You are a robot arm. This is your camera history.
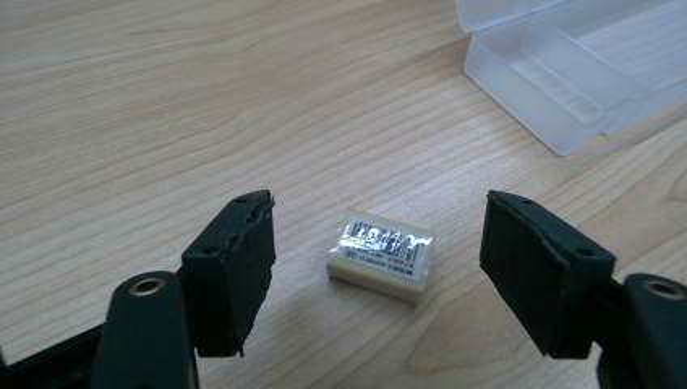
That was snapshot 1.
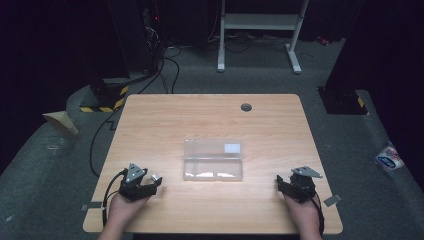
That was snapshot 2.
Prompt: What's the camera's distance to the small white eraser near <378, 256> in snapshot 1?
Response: 4.5 inches.

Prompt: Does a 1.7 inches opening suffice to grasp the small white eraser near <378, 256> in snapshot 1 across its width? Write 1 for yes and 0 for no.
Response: 1

